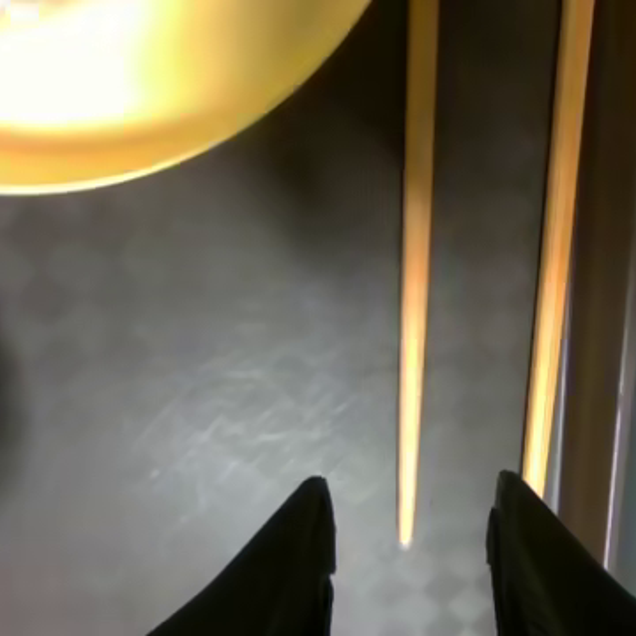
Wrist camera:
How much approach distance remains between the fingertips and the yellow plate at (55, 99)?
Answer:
70 mm
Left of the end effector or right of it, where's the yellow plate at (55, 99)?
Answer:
left
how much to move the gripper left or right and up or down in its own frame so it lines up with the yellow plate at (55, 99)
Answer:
81 mm to the left, 62 mm up
